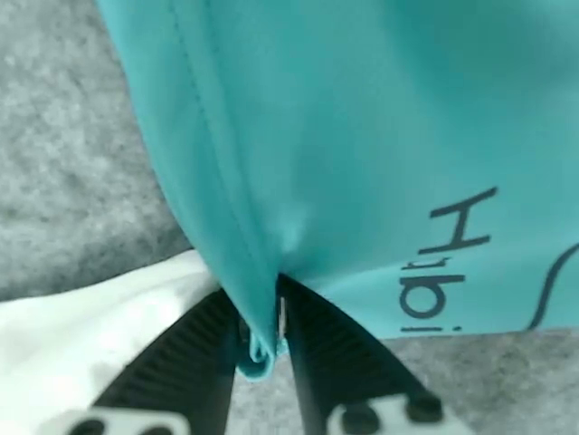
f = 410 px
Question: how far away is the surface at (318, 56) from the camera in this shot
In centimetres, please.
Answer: The surface at (318, 56) sits about 8.7 centimetres away.

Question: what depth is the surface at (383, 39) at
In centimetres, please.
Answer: I'd estimate 8.6 centimetres.

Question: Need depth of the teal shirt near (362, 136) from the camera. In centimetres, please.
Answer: About 9.7 centimetres.

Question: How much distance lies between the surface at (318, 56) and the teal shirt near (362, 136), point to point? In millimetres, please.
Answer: Approximately 21 millimetres.

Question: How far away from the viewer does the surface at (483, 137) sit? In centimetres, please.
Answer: That's 9.8 centimetres.

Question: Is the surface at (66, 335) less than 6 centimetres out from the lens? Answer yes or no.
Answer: no

